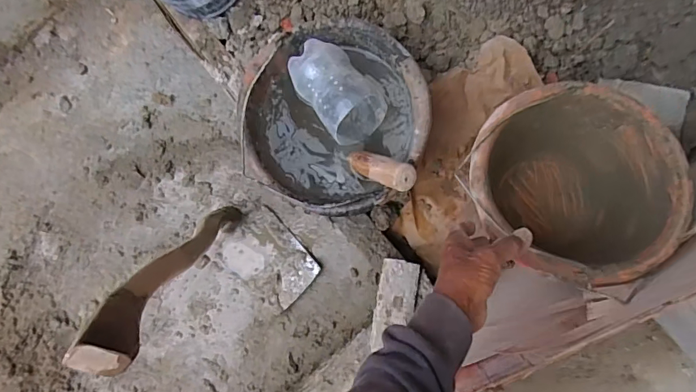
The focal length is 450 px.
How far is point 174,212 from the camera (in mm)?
1108

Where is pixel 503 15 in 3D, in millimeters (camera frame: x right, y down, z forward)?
(232, -270, 669)

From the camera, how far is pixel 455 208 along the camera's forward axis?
747 mm

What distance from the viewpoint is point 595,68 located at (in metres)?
0.718

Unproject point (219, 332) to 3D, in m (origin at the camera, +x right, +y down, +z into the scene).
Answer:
(-0.306, 0.325, 1.063)

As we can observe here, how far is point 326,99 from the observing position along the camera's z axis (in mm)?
562

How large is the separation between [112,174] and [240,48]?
575mm

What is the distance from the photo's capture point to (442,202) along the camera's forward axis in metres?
0.749

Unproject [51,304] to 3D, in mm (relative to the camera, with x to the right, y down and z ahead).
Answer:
(-746, 273, 1126)

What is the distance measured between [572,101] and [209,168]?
0.828 meters

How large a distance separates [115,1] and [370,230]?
0.953 m

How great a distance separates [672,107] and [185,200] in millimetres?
1017

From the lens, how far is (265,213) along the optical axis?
1.071 m

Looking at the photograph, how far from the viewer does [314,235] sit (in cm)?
104.6

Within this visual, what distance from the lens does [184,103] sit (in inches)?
44.84

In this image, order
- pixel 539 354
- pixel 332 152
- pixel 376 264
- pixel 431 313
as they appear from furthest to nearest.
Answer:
pixel 376 264
pixel 332 152
pixel 539 354
pixel 431 313

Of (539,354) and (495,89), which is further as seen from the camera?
(495,89)

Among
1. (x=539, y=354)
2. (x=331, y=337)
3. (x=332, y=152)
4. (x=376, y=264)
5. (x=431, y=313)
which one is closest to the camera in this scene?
(x=431, y=313)

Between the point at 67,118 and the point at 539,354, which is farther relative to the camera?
the point at 67,118

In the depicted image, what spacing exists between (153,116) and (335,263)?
0.600 metres

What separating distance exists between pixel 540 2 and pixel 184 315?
98.6cm

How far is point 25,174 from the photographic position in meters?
1.170

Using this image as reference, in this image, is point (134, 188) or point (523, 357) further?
point (134, 188)
